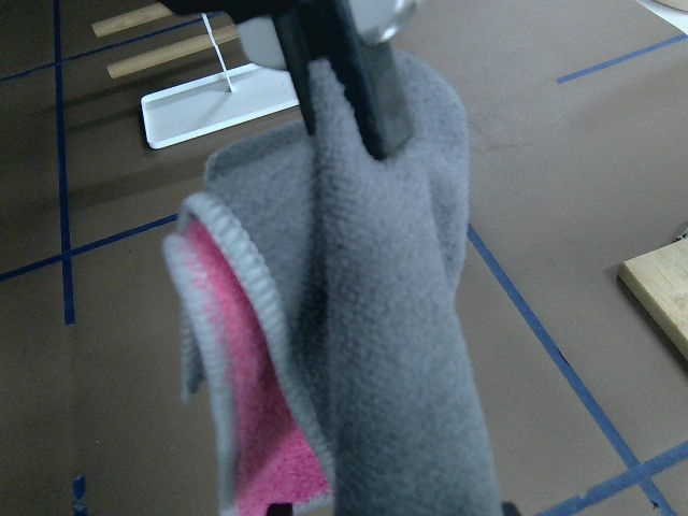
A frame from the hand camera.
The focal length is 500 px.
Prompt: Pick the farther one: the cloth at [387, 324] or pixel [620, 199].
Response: pixel [620, 199]

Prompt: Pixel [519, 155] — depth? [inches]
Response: 21.4 in

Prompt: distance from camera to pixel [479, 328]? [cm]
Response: 43.1 cm

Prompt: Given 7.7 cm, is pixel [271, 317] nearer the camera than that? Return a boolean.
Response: false

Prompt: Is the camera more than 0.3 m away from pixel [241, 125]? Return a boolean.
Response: true

